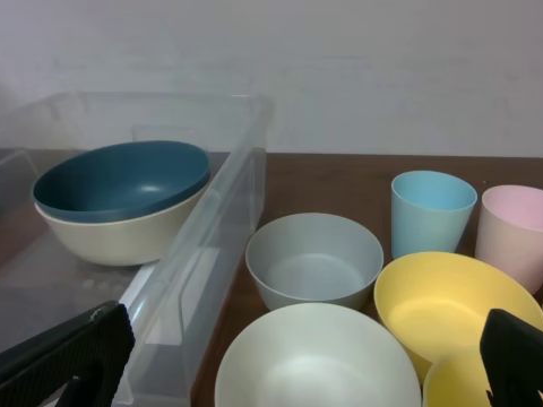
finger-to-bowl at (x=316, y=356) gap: 7.6 inches
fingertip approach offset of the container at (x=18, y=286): 8.4 inches
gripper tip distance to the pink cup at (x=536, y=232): 10.5 inches
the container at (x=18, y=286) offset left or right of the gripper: left by 10.8 inches
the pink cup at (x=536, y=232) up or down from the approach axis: down
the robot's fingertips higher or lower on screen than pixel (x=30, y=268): lower
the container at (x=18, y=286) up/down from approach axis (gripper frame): down by 5.9 inches
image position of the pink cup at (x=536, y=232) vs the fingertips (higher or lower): higher
